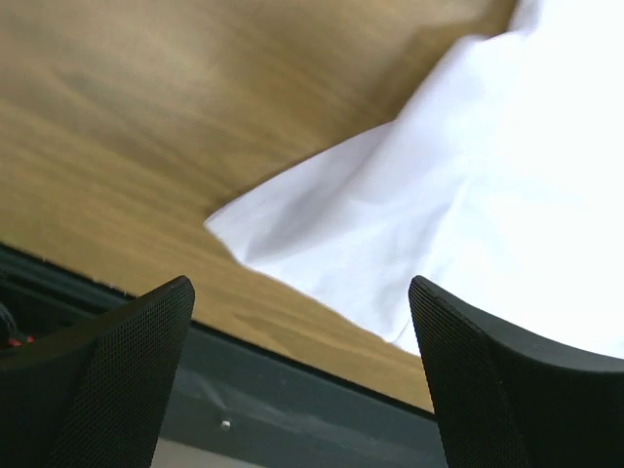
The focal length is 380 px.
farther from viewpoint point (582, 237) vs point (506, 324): Point (582, 237).
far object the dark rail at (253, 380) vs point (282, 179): The dark rail at (253, 380).
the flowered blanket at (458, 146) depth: Not visible.
